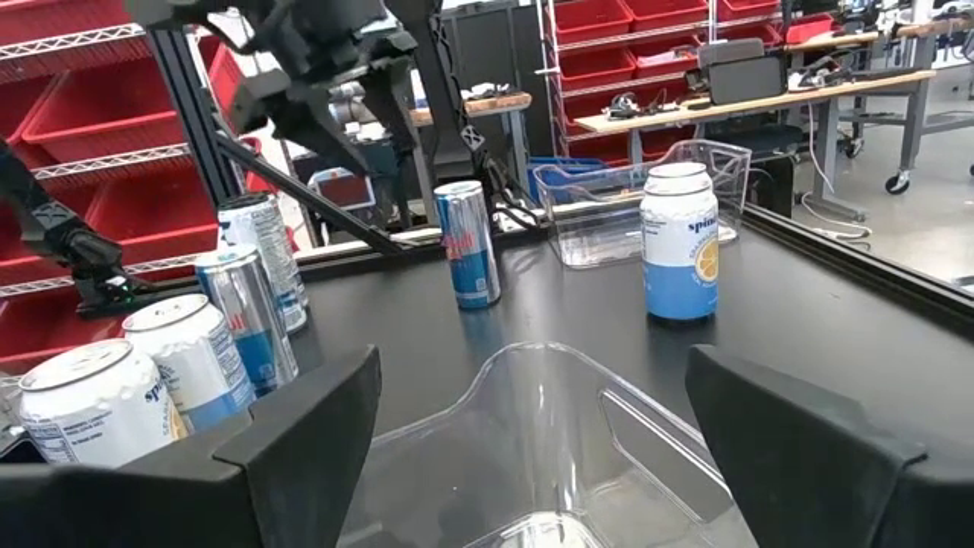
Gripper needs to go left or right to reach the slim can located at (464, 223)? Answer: Left.
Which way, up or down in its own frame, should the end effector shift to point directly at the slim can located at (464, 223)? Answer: Down.
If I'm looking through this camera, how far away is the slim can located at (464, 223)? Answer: ~53.5 centimeters.
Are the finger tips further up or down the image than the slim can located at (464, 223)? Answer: Down.
